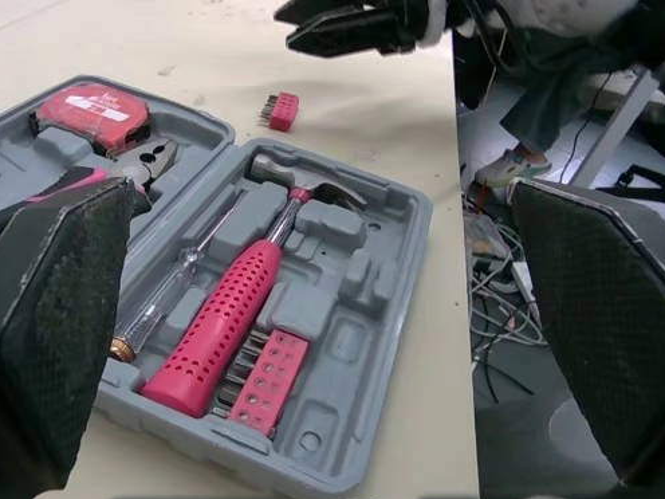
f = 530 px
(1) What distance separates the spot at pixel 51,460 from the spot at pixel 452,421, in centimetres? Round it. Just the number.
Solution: 19
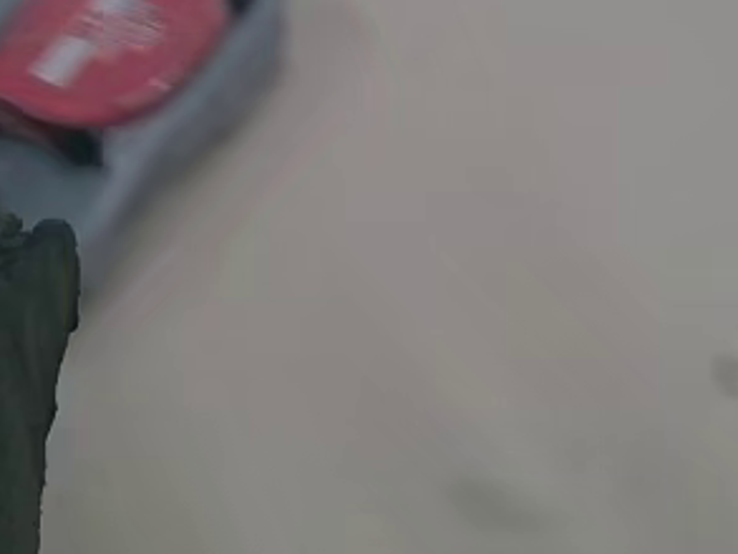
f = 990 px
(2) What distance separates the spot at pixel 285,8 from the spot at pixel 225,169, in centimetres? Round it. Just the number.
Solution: 5
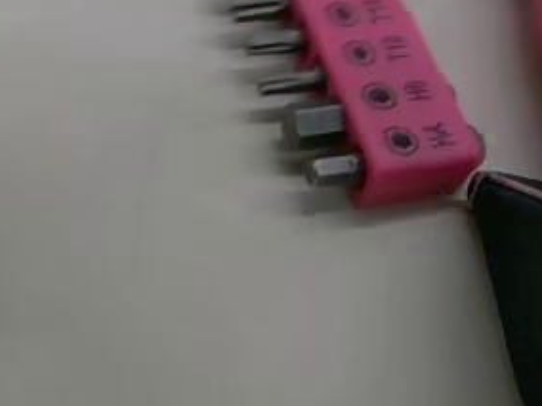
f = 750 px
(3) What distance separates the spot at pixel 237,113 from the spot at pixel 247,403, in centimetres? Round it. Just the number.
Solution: 4
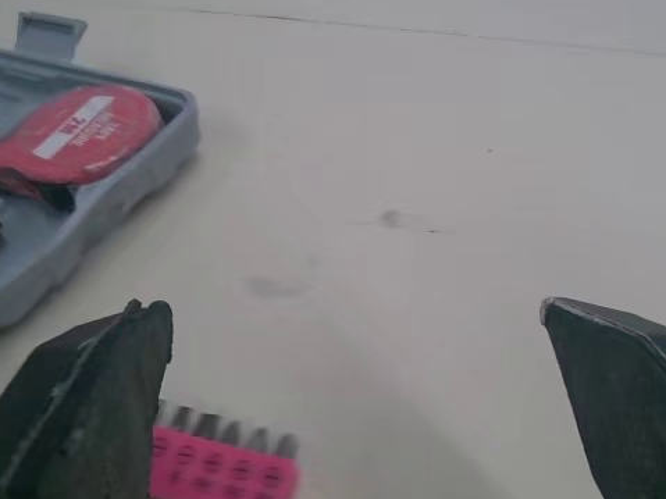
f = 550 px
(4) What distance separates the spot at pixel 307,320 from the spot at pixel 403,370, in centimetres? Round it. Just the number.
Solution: 3
